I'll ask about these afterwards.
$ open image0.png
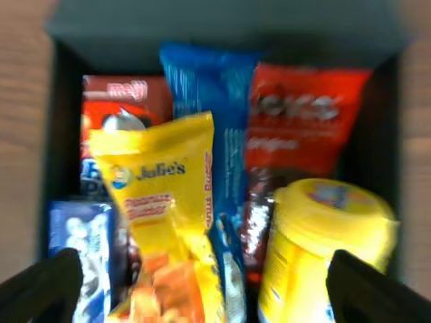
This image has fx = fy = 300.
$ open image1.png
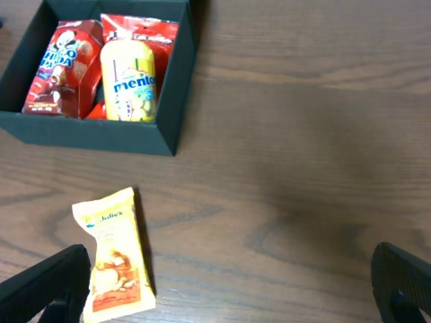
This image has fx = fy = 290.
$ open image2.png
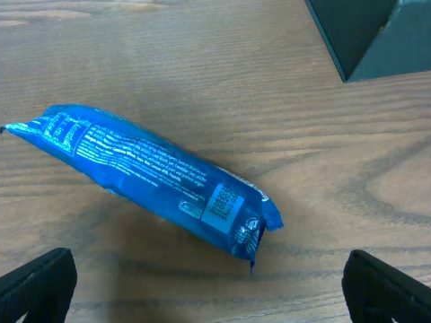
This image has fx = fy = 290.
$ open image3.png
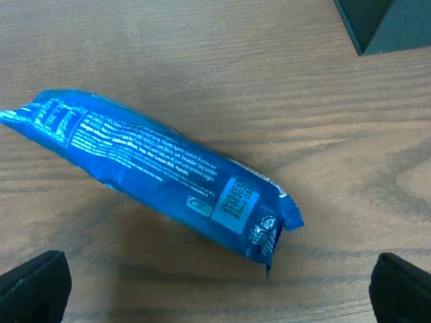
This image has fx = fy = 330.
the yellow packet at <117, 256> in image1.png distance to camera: 297 mm
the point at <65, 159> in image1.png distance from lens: 375 mm
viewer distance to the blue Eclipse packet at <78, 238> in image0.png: 149 mm
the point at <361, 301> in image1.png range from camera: 280 mm
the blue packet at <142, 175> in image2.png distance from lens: 174 mm
